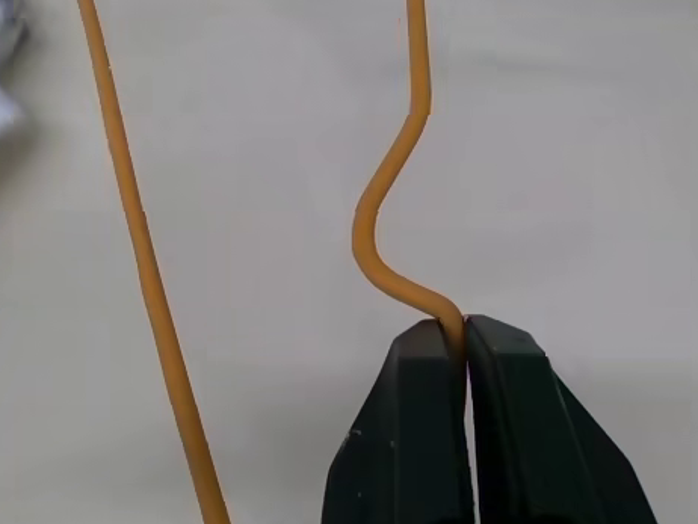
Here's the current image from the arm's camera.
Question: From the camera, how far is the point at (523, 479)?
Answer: That's 2.4 in.

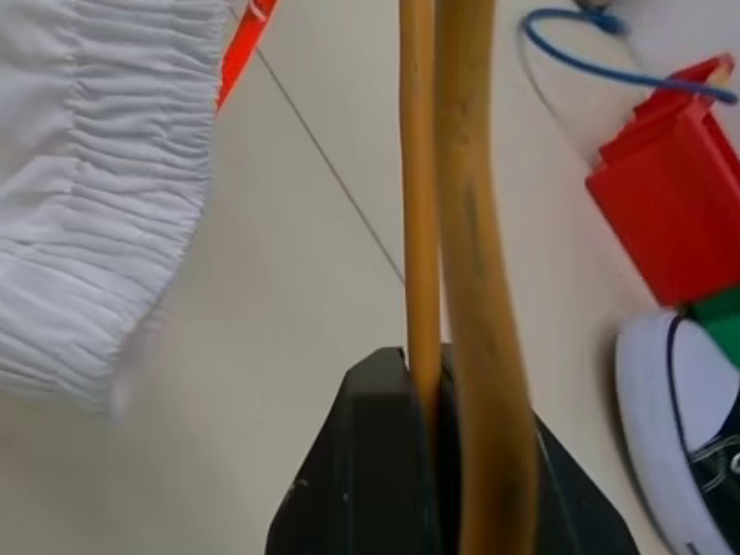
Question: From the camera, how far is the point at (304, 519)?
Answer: That's 2.5 in.

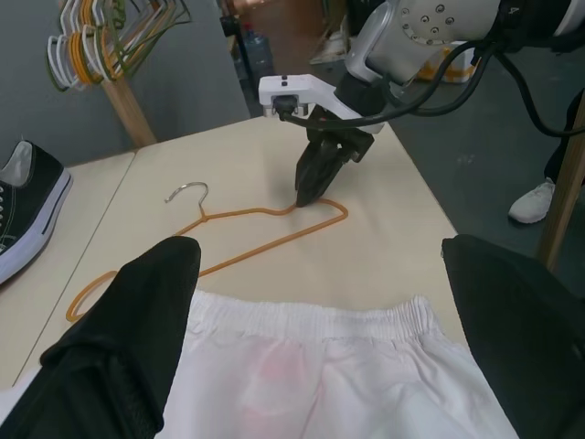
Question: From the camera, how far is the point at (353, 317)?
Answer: That's 9.7 in.

